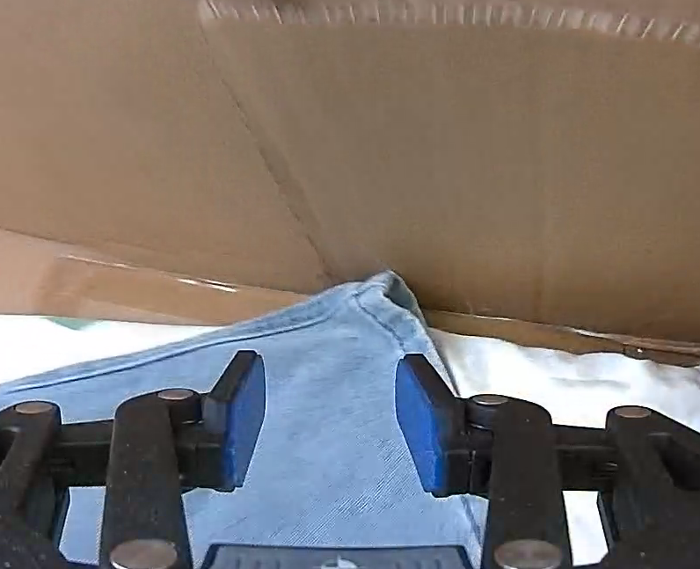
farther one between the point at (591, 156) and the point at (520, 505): The point at (591, 156).
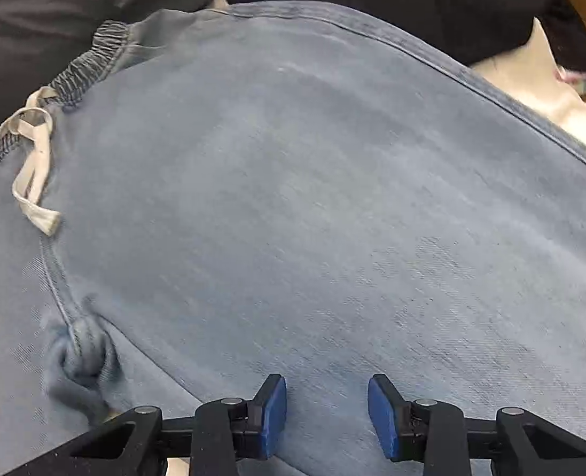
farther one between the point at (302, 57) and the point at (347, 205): The point at (302, 57).
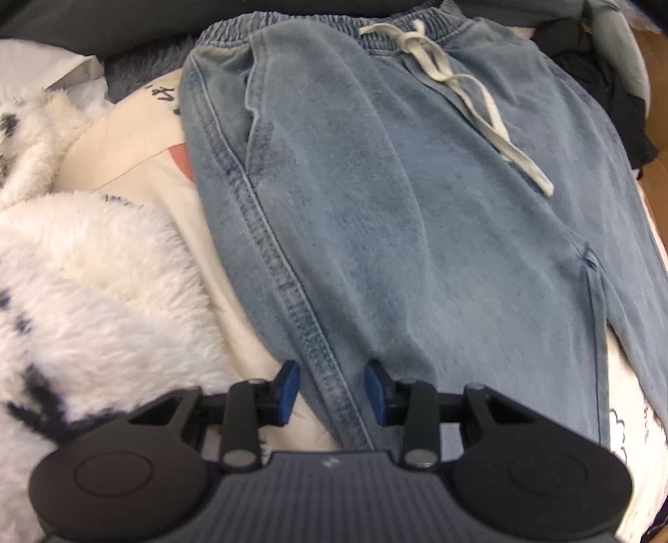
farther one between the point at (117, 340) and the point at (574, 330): The point at (574, 330).
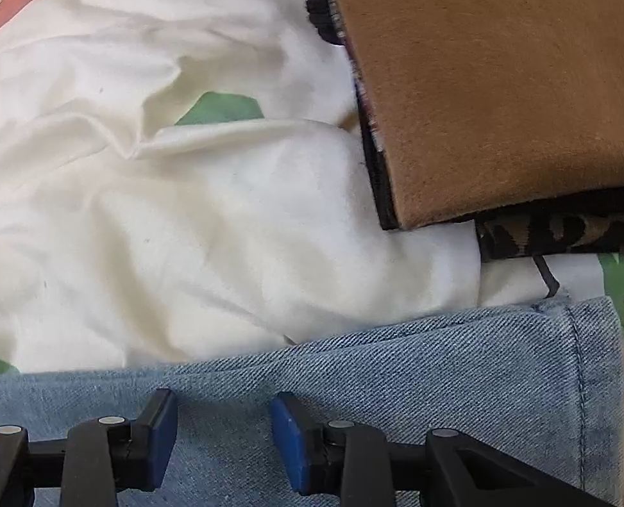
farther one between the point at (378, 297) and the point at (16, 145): The point at (16, 145).
